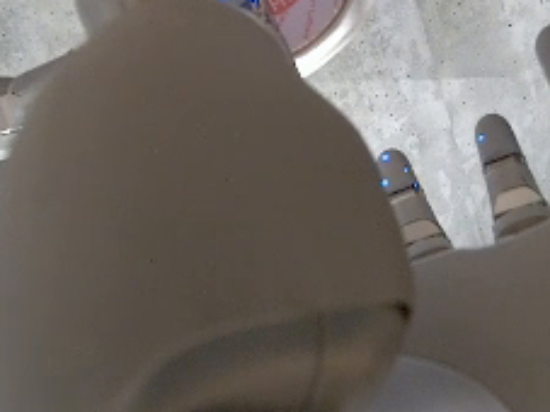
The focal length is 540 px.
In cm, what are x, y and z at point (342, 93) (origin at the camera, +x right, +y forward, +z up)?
(12.2, 92.5, 18.3)

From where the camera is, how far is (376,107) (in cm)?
95.7

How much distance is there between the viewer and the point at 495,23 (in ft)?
3.072

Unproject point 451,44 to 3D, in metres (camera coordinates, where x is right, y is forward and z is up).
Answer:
(0.328, 0.933, 0.274)

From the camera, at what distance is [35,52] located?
31.00 inches

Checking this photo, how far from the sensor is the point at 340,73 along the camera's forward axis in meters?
0.905

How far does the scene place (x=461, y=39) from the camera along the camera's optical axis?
3.061 ft

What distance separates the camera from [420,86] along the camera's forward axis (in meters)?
0.958

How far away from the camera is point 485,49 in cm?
95.8

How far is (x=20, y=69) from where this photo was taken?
2.617ft

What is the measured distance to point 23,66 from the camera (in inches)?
31.35
